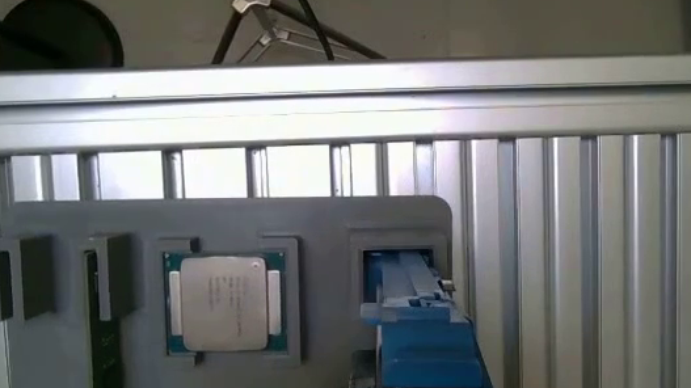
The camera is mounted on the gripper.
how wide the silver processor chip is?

Approx. 3.8 cm.

